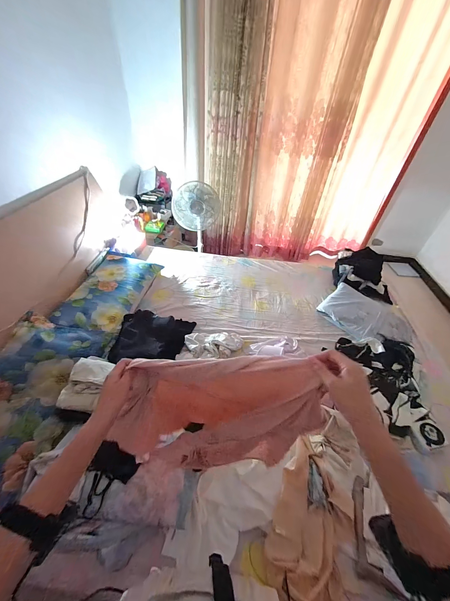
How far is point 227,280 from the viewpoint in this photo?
1.73 metres

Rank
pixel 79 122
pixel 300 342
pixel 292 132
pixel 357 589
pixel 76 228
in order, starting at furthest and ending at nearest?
pixel 292 132 → pixel 79 122 → pixel 76 228 → pixel 300 342 → pixel 357 589

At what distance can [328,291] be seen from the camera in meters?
1.67

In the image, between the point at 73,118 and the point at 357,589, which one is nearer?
the point at 357,589

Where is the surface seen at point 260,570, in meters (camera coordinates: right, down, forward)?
(0.111, 0.824, 0.712)

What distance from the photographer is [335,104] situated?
1.93 m

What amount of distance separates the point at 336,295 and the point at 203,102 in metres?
2.07

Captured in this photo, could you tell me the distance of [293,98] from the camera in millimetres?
1946

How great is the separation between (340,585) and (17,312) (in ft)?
5.31

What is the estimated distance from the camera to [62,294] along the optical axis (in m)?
1.36

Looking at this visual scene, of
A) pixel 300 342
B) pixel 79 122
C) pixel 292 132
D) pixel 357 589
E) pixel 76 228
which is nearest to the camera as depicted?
pixel 357 589

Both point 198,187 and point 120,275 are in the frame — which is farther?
point 198,187

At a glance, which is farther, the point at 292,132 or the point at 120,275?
the point at 292,132

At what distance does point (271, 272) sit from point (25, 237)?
58.44 inches

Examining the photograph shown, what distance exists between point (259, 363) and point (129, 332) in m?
0.94

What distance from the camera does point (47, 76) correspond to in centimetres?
139.7

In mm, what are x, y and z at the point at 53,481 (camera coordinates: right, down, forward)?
(-249, 263, 339)

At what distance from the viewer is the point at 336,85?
1.86m

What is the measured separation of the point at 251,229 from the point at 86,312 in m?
2.01

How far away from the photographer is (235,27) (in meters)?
1.62

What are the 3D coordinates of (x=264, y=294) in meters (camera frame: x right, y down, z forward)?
(0.277, -0.045, 1.641)

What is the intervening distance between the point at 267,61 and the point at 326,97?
21.45 inches

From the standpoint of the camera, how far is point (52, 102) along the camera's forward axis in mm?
1415
